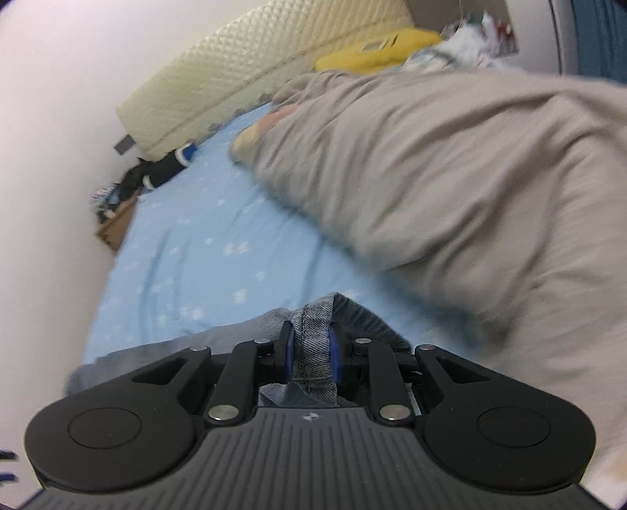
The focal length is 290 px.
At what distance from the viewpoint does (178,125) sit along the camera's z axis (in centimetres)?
137.5

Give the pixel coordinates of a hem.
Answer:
[314,353]

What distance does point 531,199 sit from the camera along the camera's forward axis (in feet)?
0.603

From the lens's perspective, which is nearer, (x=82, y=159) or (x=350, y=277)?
(x=350, y=277)

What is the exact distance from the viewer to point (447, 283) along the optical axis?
0.243m

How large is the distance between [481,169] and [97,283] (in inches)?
68.10

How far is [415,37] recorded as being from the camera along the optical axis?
3.223 ft

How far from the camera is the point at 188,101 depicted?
1.299 metres

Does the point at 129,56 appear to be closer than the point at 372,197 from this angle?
No

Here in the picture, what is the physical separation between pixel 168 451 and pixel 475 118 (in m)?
0.316

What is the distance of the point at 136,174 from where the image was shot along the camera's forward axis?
1395 mm

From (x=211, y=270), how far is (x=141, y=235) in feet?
1.948

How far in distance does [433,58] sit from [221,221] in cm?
80.9

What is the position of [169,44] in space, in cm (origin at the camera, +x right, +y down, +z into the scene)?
(-76.0, -111.5, 110.9)

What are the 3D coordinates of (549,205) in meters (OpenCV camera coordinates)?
(0.185, -0.039, 0.171)

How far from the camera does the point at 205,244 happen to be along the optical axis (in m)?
0.742

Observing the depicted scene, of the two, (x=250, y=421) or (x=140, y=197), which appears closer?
(x=250, y=421)

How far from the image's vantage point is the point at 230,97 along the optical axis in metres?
1.329
